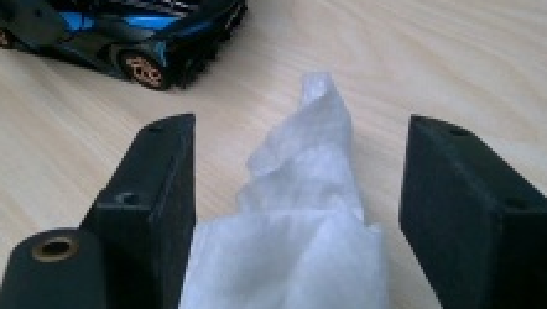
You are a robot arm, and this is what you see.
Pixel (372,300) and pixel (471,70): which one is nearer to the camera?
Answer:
pixel (372,300)
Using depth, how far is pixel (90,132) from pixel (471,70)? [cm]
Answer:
around 15.0 centimeters
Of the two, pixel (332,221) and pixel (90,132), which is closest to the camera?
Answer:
pixel (332,221)
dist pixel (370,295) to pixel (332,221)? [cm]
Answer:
around 2.0 centimeters
